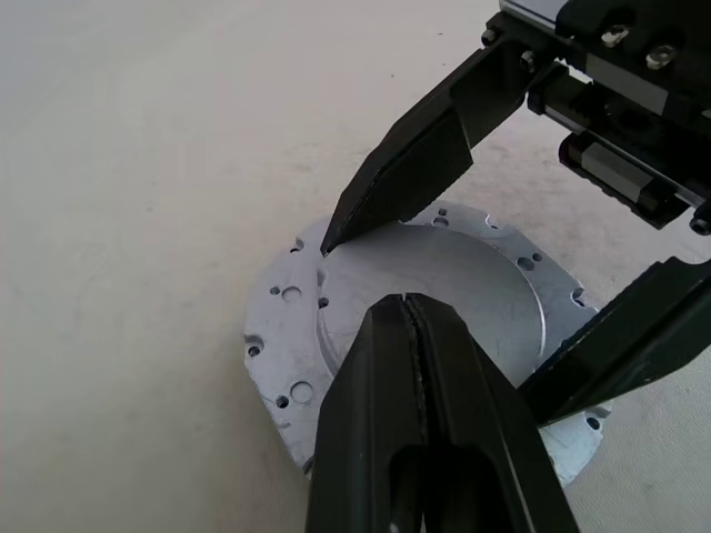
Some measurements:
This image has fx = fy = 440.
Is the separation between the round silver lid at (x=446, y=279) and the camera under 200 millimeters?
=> Yes
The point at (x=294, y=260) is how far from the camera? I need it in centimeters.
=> 12.5 centimeters
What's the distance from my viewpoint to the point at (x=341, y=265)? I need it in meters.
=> 0.117 meters
